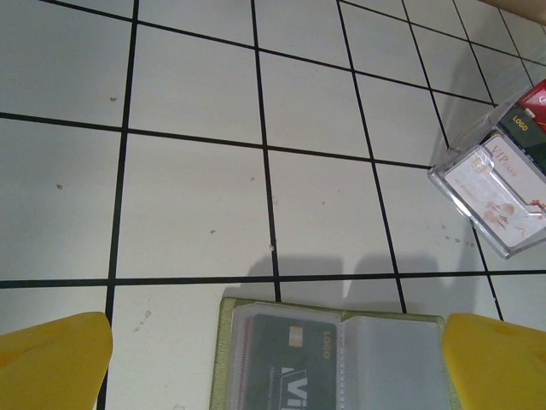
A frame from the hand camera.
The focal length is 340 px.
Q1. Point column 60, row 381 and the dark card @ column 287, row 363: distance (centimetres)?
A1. ~14.2 centimetres

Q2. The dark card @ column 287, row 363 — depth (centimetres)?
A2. ~19.3 centimetres

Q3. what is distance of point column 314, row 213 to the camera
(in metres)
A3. ~0.252 metres

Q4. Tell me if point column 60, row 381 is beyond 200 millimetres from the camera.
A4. nope

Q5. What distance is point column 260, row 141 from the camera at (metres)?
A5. ~0.260 metres

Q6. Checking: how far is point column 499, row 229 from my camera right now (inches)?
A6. ~11.8 inches

